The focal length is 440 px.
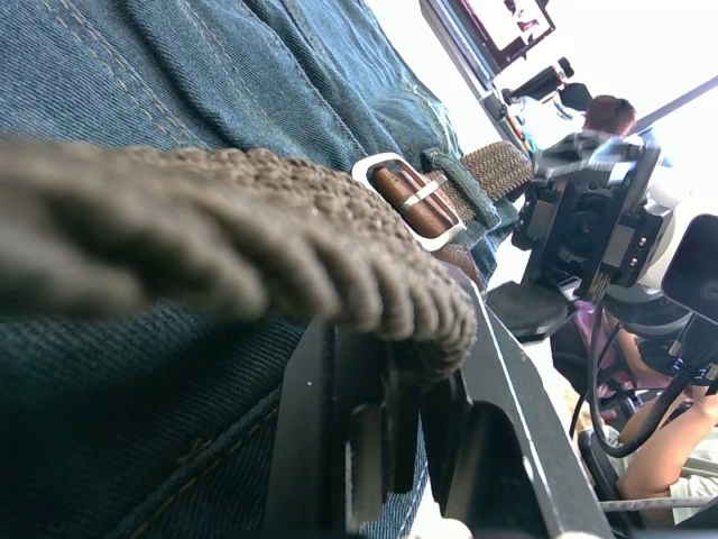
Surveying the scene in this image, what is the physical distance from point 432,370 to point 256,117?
0.108 metres

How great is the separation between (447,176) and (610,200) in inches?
2.89

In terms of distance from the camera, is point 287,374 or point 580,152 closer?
point 287,374

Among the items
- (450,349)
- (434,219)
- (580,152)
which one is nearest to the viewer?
(450,349)

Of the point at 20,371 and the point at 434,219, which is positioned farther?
the point at 434,219

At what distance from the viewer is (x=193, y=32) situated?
0.132 meters

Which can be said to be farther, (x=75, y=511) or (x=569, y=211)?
(x=569, y=211)

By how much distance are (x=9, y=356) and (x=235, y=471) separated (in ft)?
0.136

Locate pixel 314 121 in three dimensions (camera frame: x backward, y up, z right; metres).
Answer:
(-0.168, 0.056, -0.017)

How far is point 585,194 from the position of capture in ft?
0.656

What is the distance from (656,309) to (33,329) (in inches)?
9.56

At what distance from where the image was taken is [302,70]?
176 millimetres

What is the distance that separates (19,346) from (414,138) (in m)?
0.196

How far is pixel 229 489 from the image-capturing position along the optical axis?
0.260 feet

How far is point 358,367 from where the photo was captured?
0.212ft

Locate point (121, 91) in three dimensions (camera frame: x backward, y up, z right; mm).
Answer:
(-104, 42, -57)

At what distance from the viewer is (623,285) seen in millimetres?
199

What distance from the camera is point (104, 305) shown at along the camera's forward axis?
0.139 ft

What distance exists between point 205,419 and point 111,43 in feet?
0.308

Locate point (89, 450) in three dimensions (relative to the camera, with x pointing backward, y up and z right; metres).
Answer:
(-0.069, -0.029, -0.043)

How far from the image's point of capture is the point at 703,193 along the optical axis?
7.15 inches

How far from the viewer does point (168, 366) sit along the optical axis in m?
0.080

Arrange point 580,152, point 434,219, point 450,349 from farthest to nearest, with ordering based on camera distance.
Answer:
point 580,152
point 434,219
point 450,349
